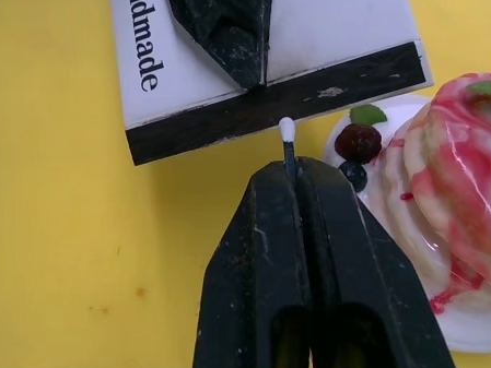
Would a gripper starting at the right edge of the image have less or more risk of hitting the dark striking strip than one at the left edge?
more

If the robot turns its camera a little to the right, does the dark striking strip move toward the middle of the view?
yes

